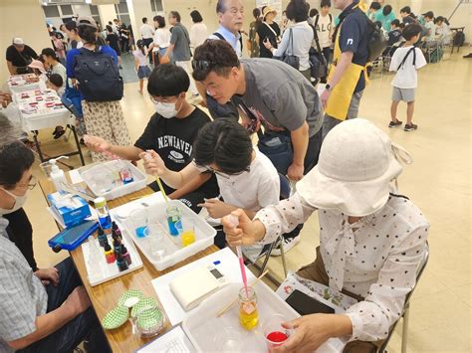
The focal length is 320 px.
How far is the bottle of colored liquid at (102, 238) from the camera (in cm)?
141.2
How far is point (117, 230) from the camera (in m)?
1.372
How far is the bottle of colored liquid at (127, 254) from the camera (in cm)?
129.6
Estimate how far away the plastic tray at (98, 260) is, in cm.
129.4
